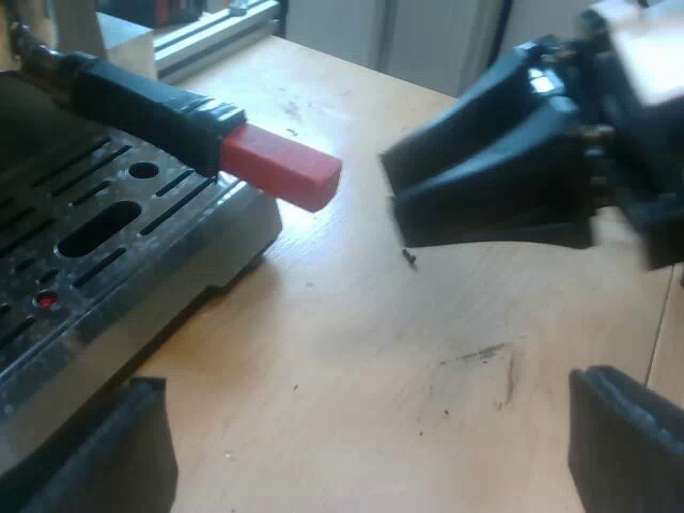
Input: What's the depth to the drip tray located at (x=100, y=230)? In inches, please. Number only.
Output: 14.5
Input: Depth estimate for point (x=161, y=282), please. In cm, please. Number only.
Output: 34.7
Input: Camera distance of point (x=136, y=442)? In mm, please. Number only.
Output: 103
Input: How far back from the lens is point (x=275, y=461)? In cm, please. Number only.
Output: 32.8
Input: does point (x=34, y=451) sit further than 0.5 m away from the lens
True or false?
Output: false
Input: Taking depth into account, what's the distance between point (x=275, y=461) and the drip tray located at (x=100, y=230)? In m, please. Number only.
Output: 0.162
